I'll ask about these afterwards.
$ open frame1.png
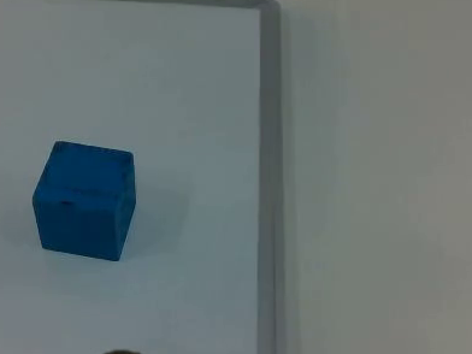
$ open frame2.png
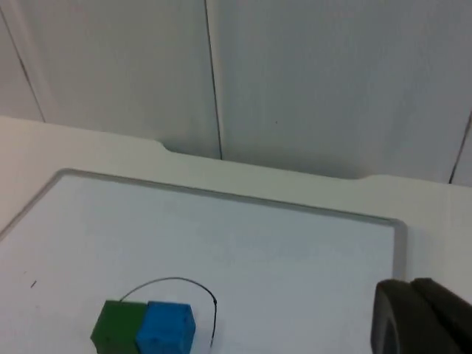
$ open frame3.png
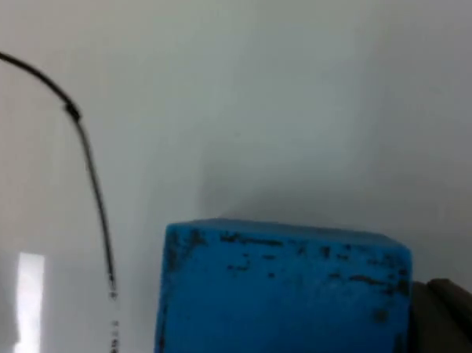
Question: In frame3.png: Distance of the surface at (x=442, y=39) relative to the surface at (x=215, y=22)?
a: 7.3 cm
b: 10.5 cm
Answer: a

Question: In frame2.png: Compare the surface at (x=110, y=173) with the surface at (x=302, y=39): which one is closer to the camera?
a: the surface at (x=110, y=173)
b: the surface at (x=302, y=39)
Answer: b

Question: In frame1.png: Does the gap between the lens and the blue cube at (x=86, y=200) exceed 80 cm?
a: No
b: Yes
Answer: a

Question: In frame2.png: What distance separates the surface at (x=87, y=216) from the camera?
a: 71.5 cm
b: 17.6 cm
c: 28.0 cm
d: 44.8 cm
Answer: a

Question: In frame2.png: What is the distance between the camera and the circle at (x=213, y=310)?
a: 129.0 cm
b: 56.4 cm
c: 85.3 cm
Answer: b

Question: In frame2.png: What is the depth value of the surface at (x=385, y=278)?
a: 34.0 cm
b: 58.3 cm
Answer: b

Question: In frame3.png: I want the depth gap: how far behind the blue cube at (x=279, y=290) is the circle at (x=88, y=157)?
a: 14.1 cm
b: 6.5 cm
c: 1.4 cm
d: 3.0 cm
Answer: b

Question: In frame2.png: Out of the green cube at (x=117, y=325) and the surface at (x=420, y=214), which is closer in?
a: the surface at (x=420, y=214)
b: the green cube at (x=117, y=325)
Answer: b

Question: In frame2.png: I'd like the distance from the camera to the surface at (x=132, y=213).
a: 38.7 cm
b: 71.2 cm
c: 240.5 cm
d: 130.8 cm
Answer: b

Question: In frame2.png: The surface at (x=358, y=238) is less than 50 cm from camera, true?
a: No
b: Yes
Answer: a

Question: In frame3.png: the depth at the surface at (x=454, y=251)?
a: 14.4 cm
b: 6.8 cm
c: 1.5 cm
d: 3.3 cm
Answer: a

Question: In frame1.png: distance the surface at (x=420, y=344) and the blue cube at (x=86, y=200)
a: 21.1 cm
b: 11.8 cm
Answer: a

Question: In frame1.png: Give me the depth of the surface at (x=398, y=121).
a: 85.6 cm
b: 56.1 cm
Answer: b

